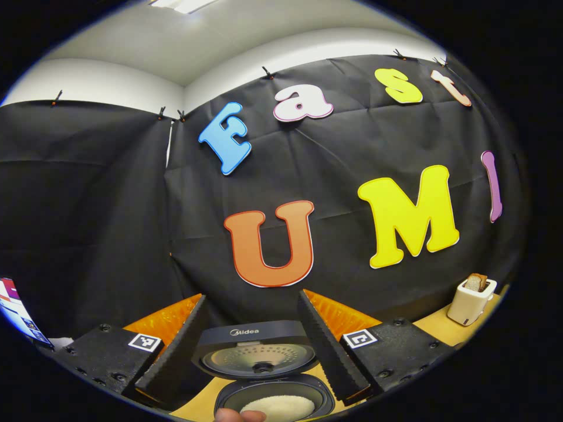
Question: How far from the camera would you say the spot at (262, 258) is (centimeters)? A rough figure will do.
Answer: around 57 centimeters

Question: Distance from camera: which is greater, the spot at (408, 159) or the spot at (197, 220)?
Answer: the spot at (197, 220)

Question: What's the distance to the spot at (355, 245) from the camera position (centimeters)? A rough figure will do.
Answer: around 51 centimeters

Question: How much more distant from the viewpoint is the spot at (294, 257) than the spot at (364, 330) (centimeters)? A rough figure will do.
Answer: around 48 centimeters

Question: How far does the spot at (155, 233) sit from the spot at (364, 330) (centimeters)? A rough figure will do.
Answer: around 77 centimeters

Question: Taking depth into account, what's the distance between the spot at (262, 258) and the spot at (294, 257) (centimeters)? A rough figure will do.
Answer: around 10 centimeters

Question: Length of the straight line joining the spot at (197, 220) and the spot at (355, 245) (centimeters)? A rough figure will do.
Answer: around 56 centimeters

